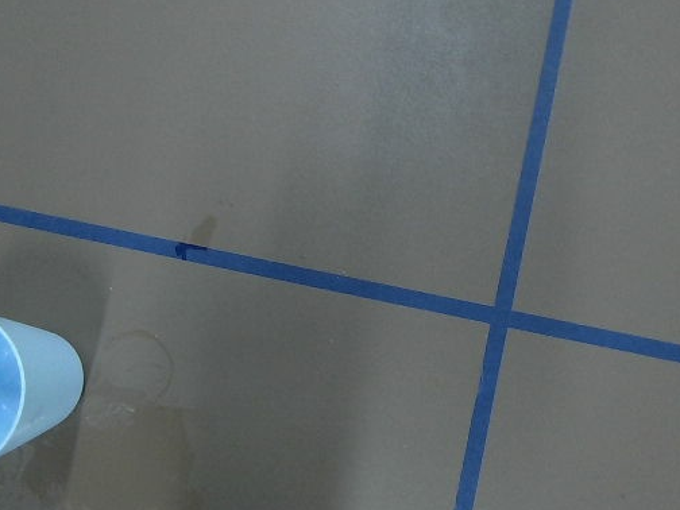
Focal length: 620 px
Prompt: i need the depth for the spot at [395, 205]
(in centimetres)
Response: 36.2

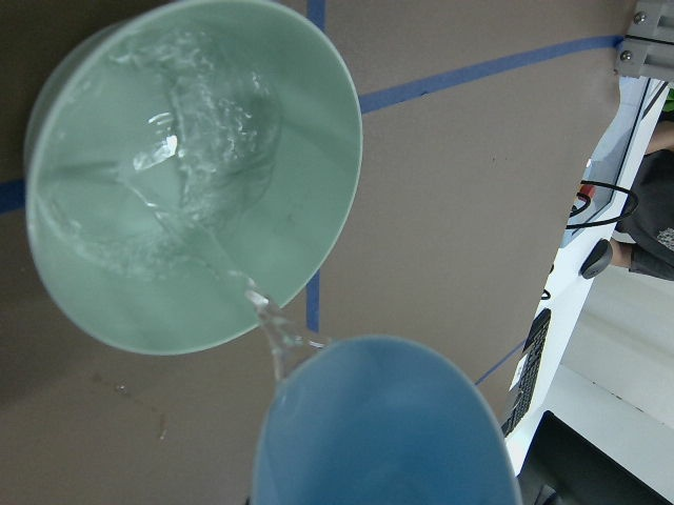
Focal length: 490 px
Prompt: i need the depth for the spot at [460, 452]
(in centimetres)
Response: 15.0

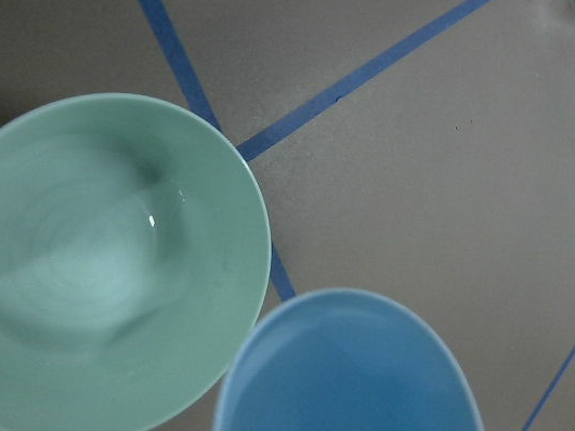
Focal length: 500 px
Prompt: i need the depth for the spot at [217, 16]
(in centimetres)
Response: 22.9

